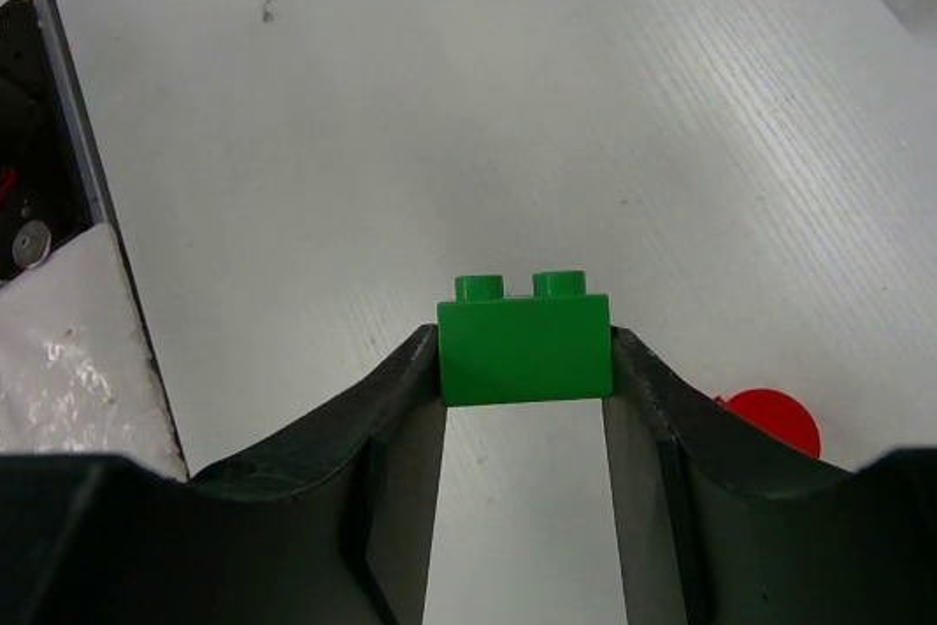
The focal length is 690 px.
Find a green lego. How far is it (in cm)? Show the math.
Pixel: (543, 344)
Endpoints: (438, 342), (610, 333)
Size in the image = √((610 - 438)² + (342 - 333)²) = 172 px
Physical size ≈ 3.1 cm
Depth = focal length · physical size / size in the image = 690 · 3.1 / 172 = 12.4 cm
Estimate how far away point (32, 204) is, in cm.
42.6
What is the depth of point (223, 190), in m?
0.39
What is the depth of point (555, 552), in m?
0.29
